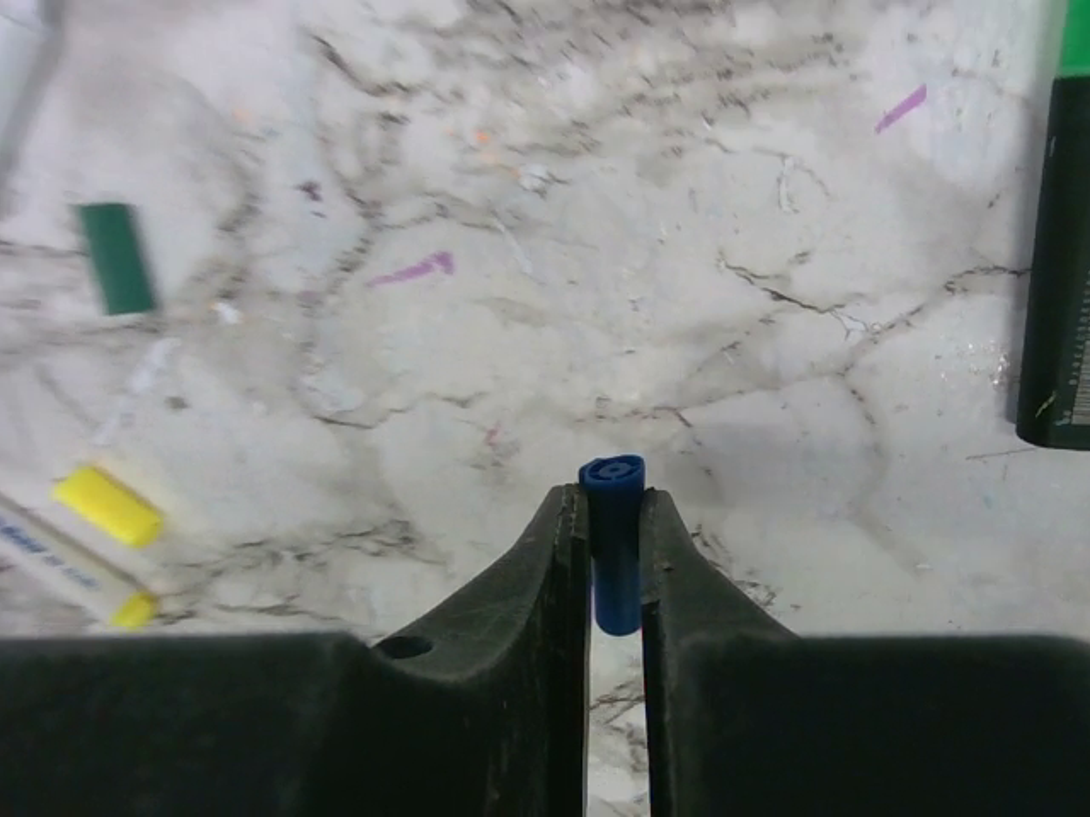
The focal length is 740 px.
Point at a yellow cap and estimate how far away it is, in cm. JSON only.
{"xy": [91, 492], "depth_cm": 23.2}
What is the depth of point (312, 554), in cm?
22.8
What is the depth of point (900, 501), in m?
0.178
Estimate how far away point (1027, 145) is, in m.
0.149
